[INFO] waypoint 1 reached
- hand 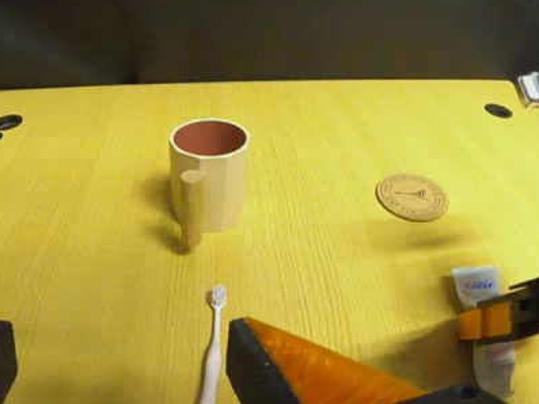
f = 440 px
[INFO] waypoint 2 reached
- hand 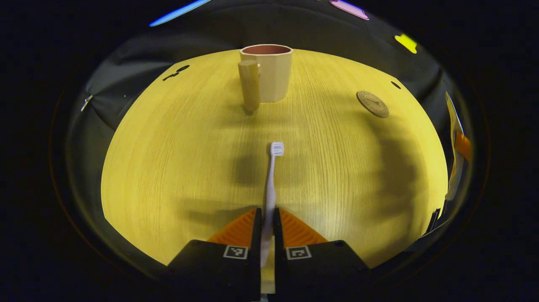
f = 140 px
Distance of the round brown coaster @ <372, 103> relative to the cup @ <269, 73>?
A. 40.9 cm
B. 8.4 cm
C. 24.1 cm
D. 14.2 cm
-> C.
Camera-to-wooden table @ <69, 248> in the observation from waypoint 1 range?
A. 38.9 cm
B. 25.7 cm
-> A.
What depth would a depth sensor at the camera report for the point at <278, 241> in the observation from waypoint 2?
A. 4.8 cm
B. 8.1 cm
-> B.
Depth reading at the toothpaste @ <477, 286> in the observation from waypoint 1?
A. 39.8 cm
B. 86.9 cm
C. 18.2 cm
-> A.
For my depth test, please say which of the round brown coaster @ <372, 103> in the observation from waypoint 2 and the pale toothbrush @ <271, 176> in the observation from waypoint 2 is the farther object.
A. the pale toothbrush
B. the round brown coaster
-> B.
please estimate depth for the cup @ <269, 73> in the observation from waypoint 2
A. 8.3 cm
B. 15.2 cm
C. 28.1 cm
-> B.
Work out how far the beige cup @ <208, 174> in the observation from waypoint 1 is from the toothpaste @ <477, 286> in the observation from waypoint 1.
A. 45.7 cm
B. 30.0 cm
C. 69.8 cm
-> B.
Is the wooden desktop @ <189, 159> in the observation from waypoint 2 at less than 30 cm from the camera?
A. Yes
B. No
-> A.
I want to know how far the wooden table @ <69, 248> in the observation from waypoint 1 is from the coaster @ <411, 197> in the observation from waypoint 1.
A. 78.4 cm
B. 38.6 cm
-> B.
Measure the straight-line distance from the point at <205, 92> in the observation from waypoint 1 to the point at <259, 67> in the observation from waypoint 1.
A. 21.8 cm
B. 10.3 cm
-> B.
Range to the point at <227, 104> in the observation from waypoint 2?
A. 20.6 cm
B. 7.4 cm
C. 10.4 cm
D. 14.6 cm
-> A.
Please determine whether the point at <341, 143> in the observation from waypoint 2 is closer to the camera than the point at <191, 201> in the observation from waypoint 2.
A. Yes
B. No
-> B.
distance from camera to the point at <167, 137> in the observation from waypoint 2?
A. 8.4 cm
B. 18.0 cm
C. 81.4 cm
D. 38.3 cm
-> B.
